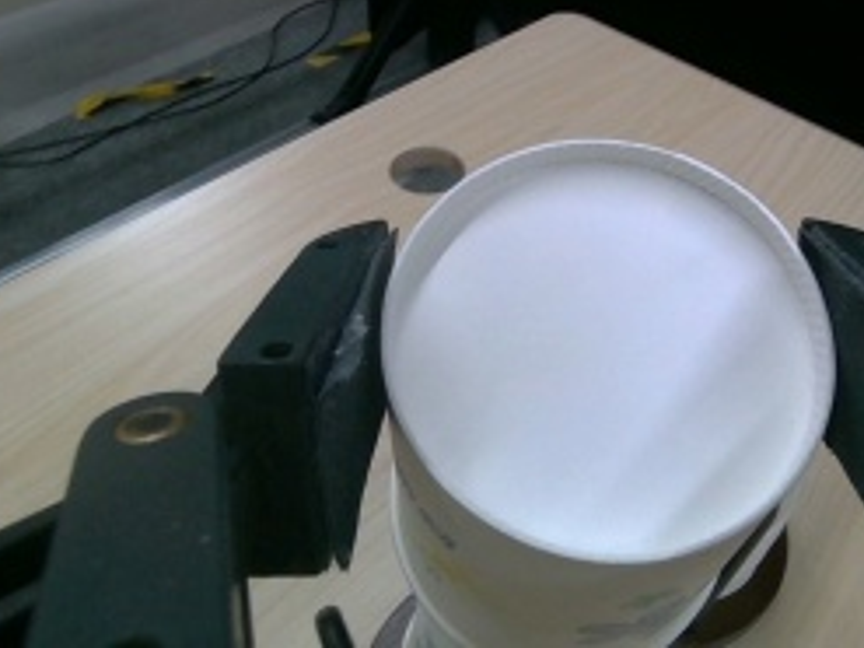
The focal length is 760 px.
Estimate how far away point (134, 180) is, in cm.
144.7
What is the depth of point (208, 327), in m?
0.395
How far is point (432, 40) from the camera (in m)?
1.594
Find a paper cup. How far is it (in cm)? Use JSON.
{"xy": [610, 359], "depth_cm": 8.5}
